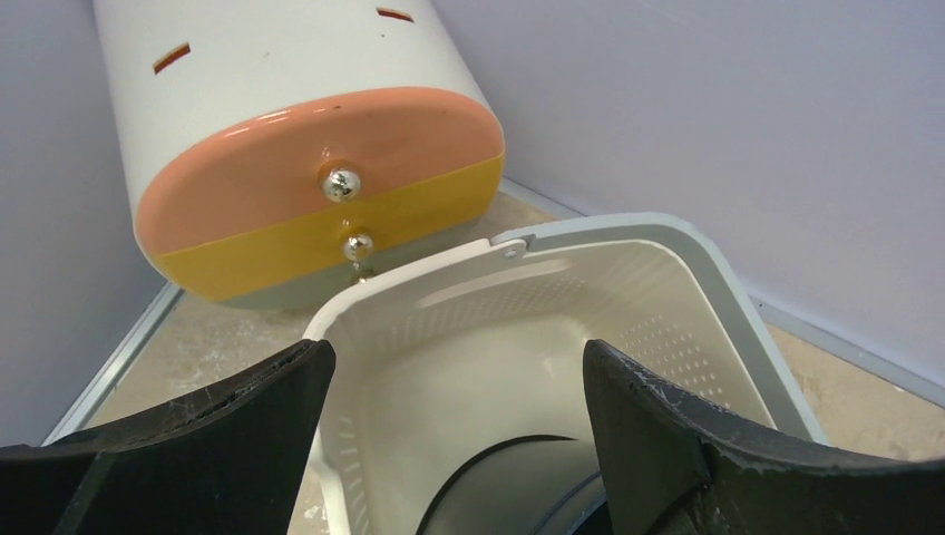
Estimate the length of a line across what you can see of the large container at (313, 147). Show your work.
True size ~ 21.0 cm
Edges: (123, 153), (503, 153)
Apparent size = 503 - 123 = 380 px
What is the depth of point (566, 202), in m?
0.54
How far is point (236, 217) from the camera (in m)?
0.26
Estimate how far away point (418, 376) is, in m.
0.44
